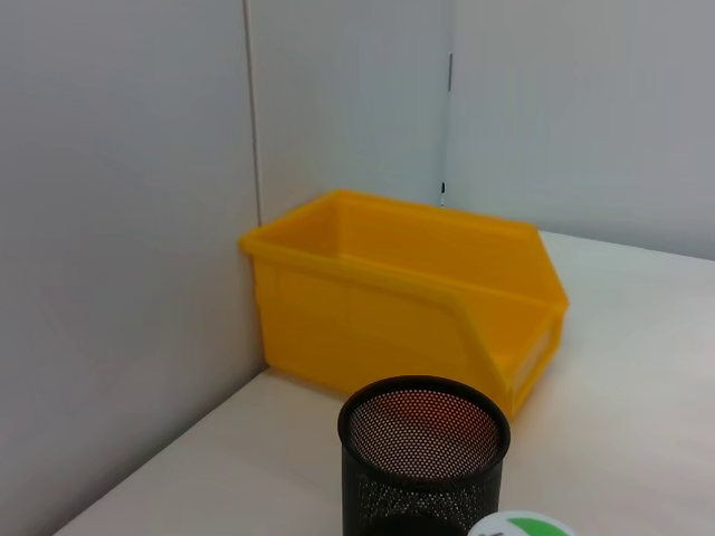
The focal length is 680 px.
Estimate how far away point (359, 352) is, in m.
0.50
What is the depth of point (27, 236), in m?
0.36
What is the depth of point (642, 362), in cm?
56.9
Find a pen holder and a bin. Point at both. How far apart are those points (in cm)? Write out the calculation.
Pen holder: pixel (422, 447), depth ≈ 37.9 cm
Bin: pixel (403, 300), depth ≈ 45.5 cm
Difference in the image plane ≈ 7.8 cm
Depth difference = 45.5 − 37.9 = 7.6 cm
Straight-line distance = √(difference in the image plane² + depth difference²) = √(7.8² + 7.6²) = 10.9 cm
